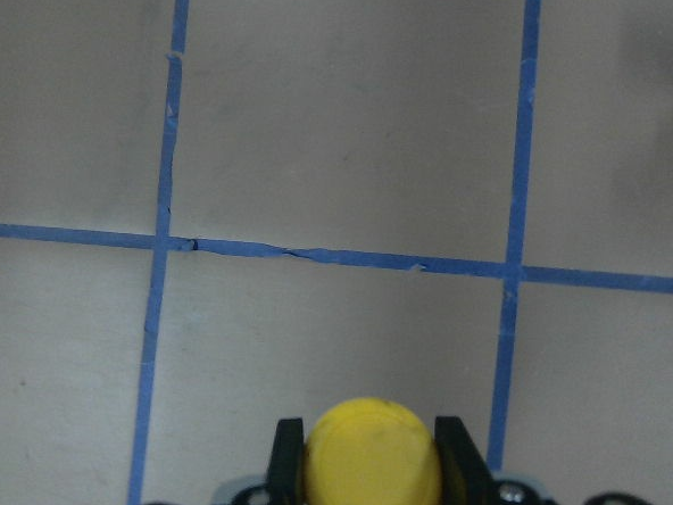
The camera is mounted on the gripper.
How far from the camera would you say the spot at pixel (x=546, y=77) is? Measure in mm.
Estimated at 343mm.
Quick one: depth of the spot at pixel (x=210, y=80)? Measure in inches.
That's 14.5in.
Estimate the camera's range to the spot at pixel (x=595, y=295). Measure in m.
0.336m from the camera.
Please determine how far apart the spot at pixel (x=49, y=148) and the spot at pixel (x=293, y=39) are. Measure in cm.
approx 19.3cm
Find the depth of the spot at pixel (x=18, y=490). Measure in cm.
It's 37.6cm away.
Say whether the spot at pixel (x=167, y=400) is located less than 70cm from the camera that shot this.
Yes
